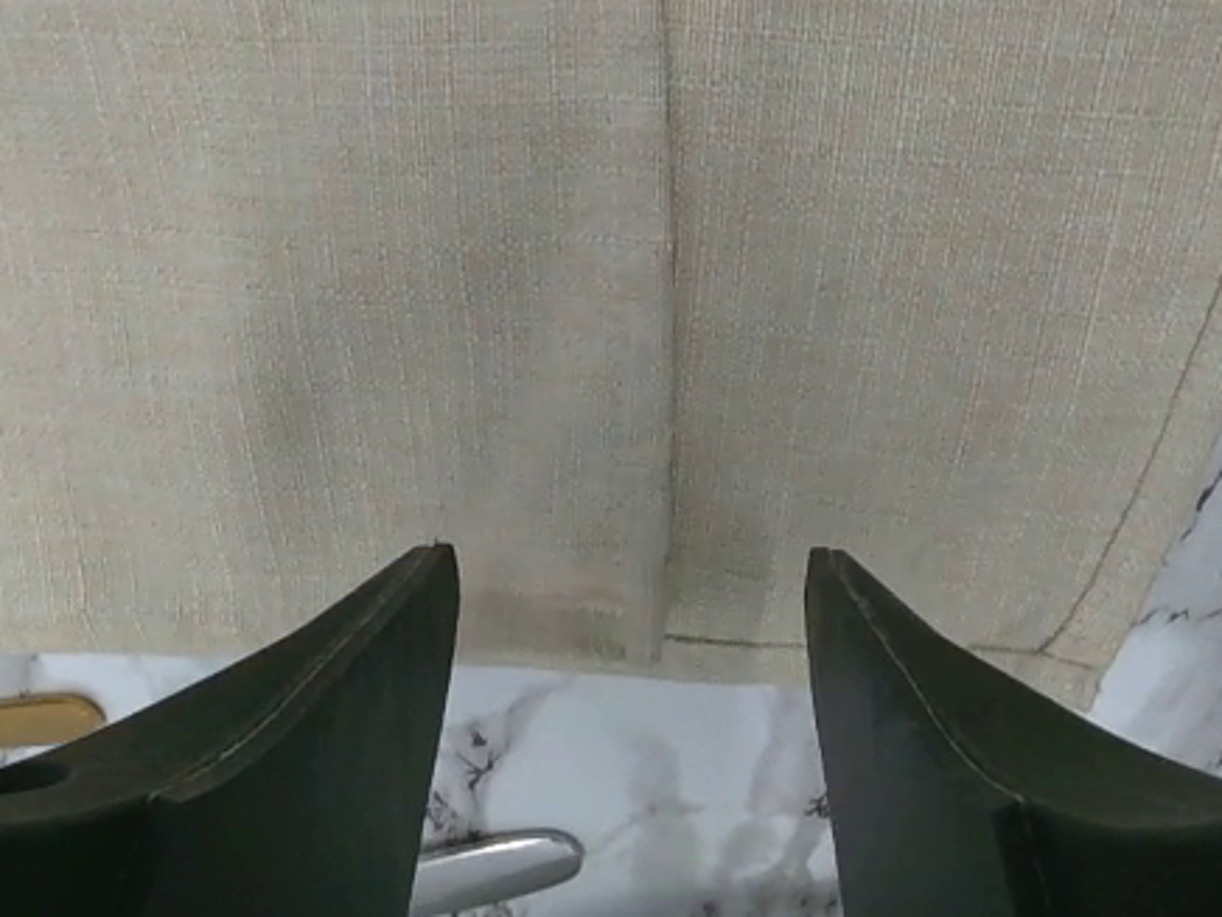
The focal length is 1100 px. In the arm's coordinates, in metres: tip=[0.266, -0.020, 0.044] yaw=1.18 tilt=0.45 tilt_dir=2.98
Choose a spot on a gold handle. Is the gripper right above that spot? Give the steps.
Gold handle: pixel (43, 719)
Where the gripper would land: (659, 472)
Offset right in the picture ≈ -0.119 m
Offset up in the picture ≈ -0.057 m
Picture right, in the arm's axes = (cos(yaw), sin(yaw)) = (cos(1.18), sin(1.18)) = (0.381, 0.925)
Picture up, in the arm's axes = (-sin(yaw), cos(yaw)) = (-0.925, 0.381)
Move = offset right × picture right + offset up × picture up = -0.119 × (0.381, 0.925) + (-0.057) × (-0.925, 0.381) = (0.007, -0.132) m
Target = tip + move = (0.266, -0.020) + (0.007, -0.132) = (0.273, -0.152) m
Distance to move = √(0.007² + (-0.132)²) = 0.132 m
Lined up (within 0.02 m)? 0.132 ≥ 0.02, so no
